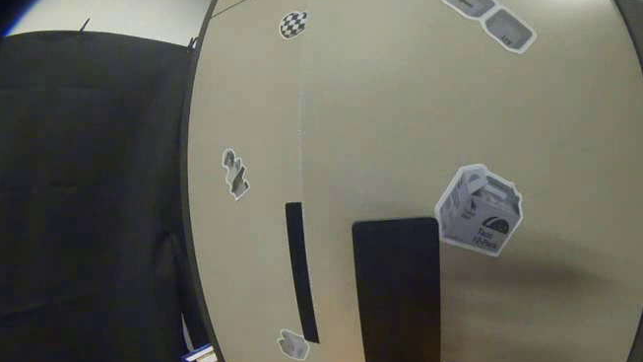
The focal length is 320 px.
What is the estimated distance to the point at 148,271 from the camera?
1.104 metres

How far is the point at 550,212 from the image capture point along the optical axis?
0.352 ft

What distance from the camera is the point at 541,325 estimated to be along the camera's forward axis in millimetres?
104

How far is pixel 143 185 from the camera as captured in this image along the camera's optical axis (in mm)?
1181

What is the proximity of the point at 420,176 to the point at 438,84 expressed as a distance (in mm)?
51

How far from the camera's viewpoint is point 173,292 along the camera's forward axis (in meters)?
1.075

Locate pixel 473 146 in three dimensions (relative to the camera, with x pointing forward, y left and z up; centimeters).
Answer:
(12.6, -6.5, 1.9)

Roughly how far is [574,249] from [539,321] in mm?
43

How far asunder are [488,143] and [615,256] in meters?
0.085

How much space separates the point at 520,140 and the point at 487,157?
0.057 feet

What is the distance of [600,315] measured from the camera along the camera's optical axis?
0.293ft

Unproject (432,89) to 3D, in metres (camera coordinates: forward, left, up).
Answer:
(0.136, -0.049, 0.050)

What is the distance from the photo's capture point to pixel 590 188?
0.098 meters

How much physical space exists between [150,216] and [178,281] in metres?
0.312

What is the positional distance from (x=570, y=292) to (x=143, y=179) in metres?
1.400

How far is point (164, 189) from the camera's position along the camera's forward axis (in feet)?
3.760

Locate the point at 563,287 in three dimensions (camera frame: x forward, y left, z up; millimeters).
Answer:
(101, -106, -51)

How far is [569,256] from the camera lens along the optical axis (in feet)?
0.332
